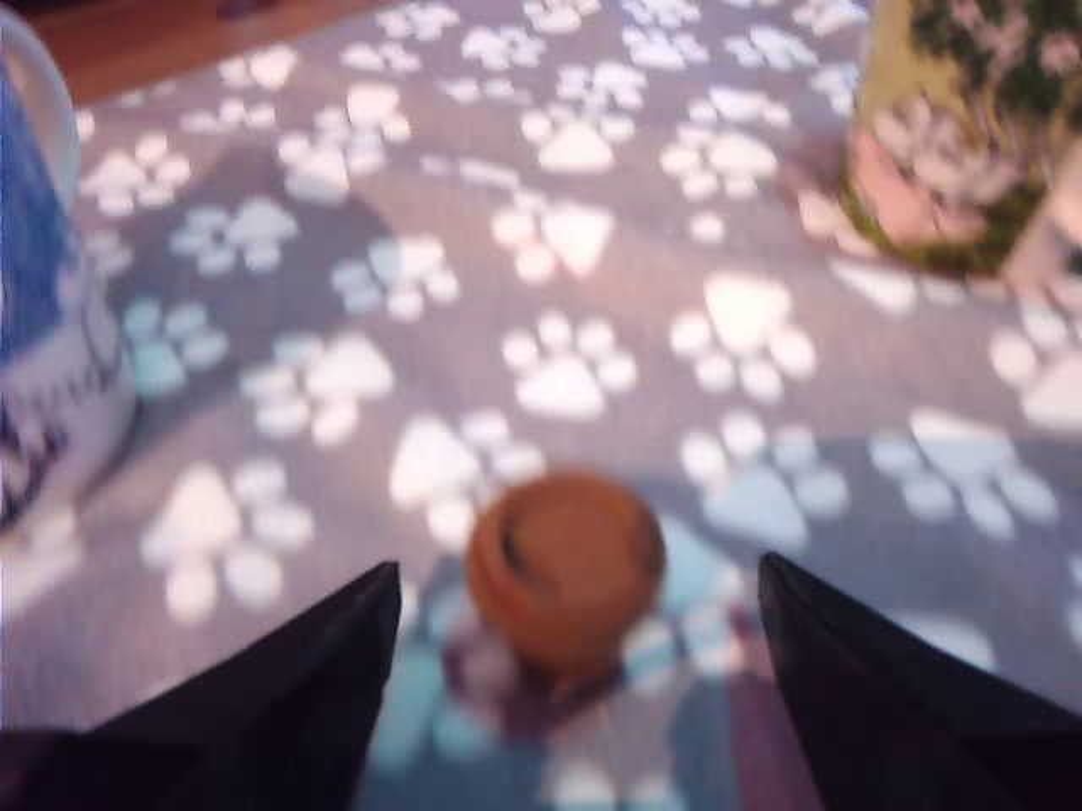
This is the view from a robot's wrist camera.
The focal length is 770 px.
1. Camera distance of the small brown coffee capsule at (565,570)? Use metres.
0.110 metres
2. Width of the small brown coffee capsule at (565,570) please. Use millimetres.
27 millimetres
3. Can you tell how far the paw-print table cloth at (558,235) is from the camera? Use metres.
0.195 metres
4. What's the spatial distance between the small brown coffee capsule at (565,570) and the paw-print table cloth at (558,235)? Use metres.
0.108 metres
